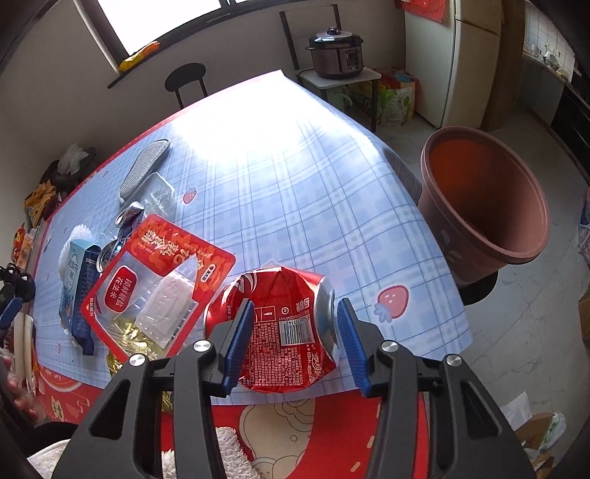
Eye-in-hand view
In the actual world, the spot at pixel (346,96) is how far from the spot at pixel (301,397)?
58.1 in.
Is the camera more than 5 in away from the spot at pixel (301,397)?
Yes.
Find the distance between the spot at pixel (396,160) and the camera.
9.0 in.
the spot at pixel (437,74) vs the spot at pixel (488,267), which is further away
The spot at pixel (437,74).
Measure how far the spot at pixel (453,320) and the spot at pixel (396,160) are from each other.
7.1 in.
